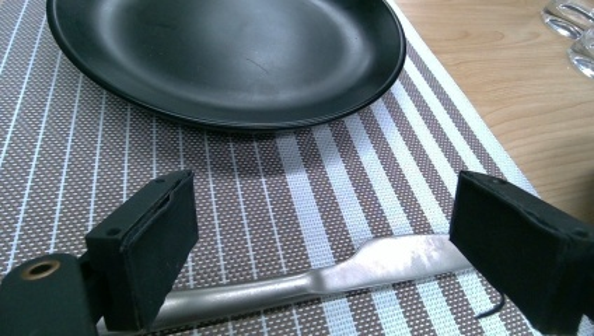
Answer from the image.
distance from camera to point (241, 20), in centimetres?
Roughly 21.8 centimetres.
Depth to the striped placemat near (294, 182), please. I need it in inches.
Estimated at 6.2 inches.
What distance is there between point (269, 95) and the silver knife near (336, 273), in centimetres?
Roughly 10.6 centimetres in a straight line.
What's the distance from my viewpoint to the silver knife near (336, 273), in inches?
Looks like 5.1 inches.
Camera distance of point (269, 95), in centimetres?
Looks like 17.9 centimetres.
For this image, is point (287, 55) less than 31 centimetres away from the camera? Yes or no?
Yes.
